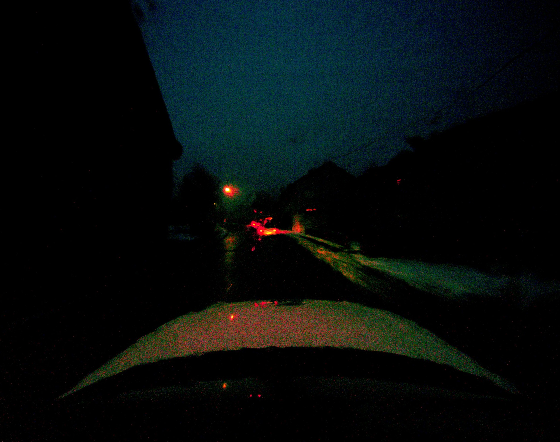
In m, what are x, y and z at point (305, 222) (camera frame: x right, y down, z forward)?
(2.39, 0.28, 23.29)

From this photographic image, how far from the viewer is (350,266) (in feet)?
21.2

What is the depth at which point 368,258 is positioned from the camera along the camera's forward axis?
25.0 feet

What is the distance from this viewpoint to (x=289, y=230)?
28.7 meters

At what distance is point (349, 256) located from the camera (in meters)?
8.40

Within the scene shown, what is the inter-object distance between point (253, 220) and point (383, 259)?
25.9 m

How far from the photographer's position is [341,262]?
23.0ft

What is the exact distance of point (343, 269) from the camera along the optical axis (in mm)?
6312

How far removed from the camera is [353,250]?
34.1ft

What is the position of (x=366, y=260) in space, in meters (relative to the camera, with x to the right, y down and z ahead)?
(2.89, 1.41, 7.34)

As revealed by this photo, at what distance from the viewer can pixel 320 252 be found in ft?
30.9

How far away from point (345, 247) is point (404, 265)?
3.90 metres

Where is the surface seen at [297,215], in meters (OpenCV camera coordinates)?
(1.66, -0.51, 26.25)

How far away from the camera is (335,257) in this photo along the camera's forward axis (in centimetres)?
821
